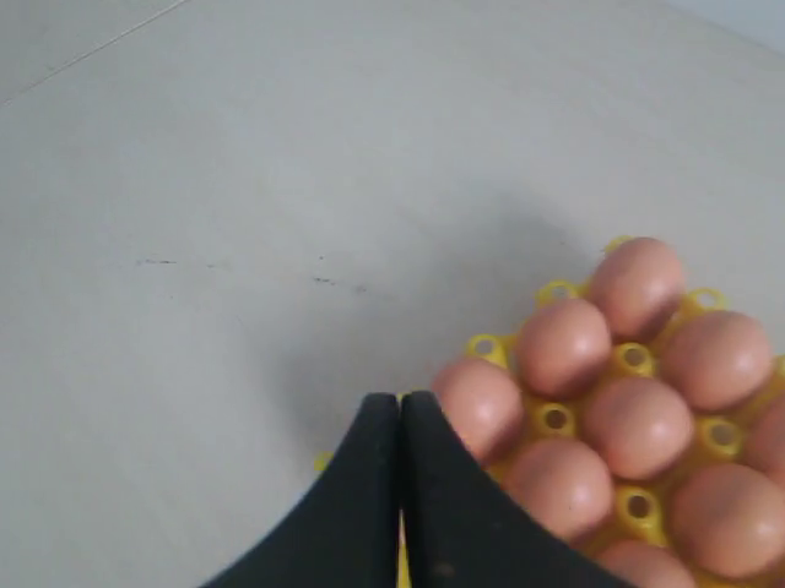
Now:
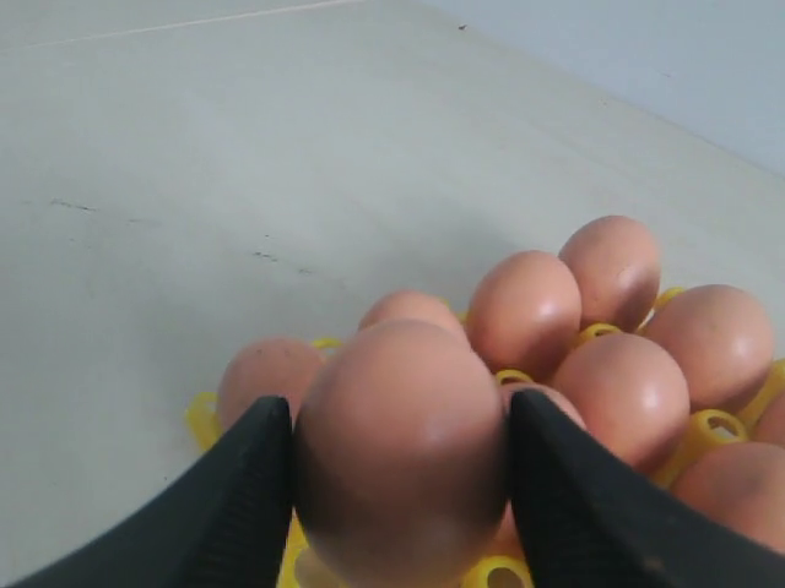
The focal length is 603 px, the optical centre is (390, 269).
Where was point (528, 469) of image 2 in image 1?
on the gripper
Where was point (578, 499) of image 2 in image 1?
on the gripper
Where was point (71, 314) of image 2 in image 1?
[195, 372]
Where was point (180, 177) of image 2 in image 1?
[234, 210]
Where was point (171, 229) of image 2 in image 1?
[243, 271]
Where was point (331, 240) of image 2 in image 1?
[377, 253]
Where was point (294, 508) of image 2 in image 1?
on the gripper
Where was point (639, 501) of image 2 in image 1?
on the gripper
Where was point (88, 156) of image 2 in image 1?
[152, 204]
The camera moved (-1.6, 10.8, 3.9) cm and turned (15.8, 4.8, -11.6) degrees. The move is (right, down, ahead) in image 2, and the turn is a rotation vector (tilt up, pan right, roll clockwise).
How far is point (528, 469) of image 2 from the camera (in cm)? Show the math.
In image 1: it moves with the camera, so can't triangulate
Estimated depth ≈ 10.4 cm
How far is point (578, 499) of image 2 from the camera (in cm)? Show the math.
In image 1: it moves with the camera, so can't triangulate
Estimated depth ≈ 8.1 cm
